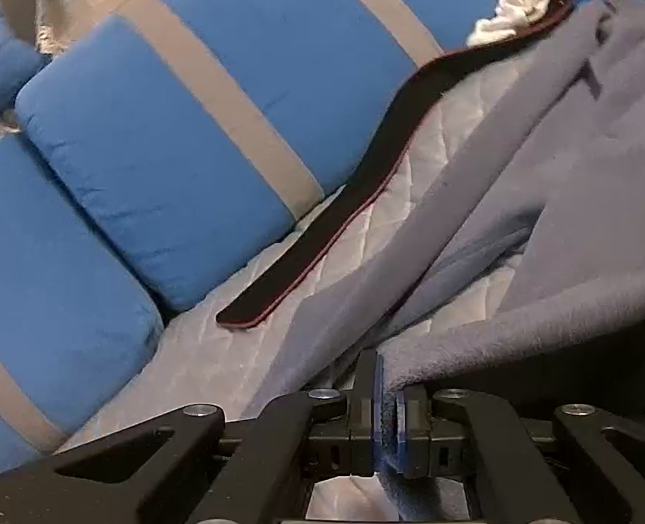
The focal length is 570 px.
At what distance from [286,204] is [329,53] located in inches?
6.91

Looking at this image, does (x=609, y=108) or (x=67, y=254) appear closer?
(x=609, y=108)

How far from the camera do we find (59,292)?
0.557 metres

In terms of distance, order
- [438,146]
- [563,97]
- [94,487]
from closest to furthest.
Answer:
[94,487]
[563,97]
[438,146]

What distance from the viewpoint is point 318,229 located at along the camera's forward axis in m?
0.565

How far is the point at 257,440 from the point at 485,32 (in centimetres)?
63.7

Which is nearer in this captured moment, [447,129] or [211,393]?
[211,393]

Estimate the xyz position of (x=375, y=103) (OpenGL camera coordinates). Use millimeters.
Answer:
(58, 177, -610)

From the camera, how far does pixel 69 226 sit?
58.1cm

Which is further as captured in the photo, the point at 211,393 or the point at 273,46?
the point at 273,46

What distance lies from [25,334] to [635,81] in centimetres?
62.3

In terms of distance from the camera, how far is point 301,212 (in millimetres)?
613

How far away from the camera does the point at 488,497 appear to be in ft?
0.233

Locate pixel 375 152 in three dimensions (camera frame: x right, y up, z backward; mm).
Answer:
(55, 115, -580)

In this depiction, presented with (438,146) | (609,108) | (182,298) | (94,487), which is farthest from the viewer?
(182,298)

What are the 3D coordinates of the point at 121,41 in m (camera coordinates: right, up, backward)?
(-0.231, 0.243, -0.572)

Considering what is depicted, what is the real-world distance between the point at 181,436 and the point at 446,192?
1.074 ft

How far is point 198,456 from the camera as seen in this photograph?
86 mm

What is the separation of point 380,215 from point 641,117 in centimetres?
26.2

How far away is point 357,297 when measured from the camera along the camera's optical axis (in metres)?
0.366

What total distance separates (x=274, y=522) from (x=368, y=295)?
30.1cm

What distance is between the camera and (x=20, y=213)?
22.24 inches

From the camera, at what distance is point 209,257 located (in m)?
0.598
